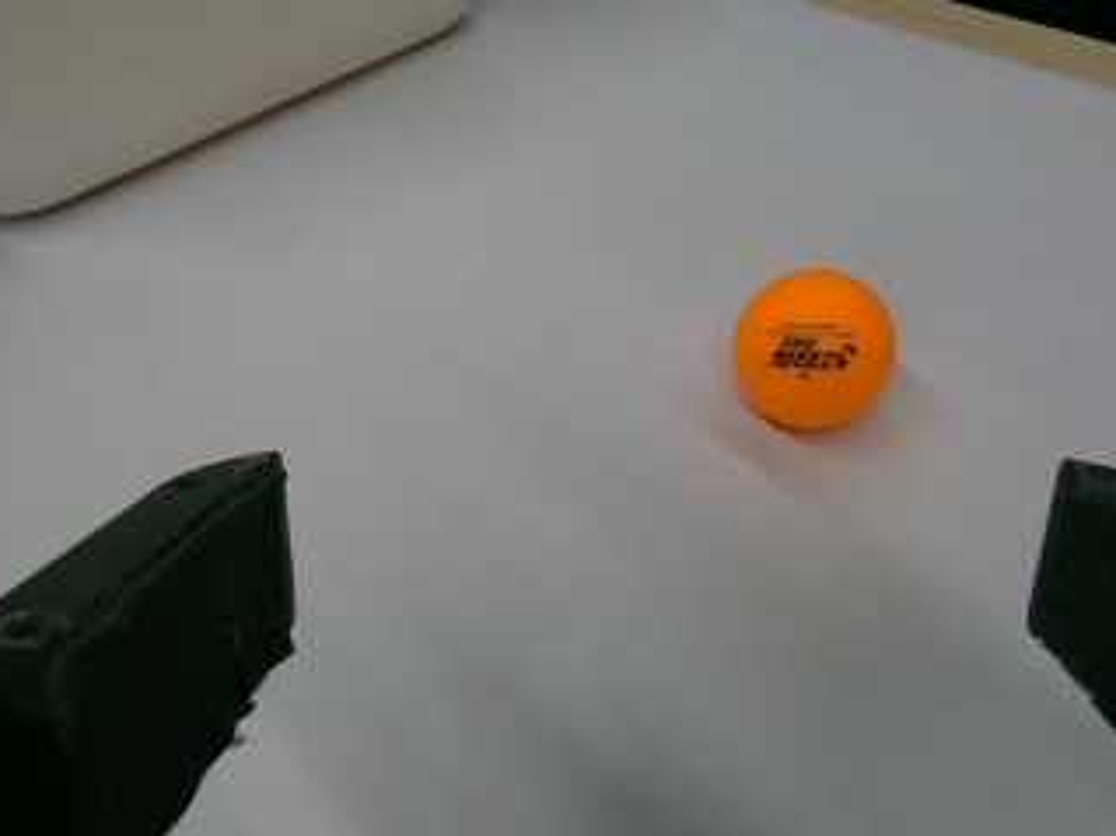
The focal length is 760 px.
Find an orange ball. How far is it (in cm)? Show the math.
Location: (813, 341)
Edges: (736, 349), (893, 349)
Span in pixels = 893 - 736 = 157 px
Physical span ≈ 3.7 cm
Depth = focal length · physical span / span in pixels = 760 · 3.7 / 157 = 17.9 cm
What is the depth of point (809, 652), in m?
0.162
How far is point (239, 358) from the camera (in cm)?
22.9
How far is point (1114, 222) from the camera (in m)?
0.252
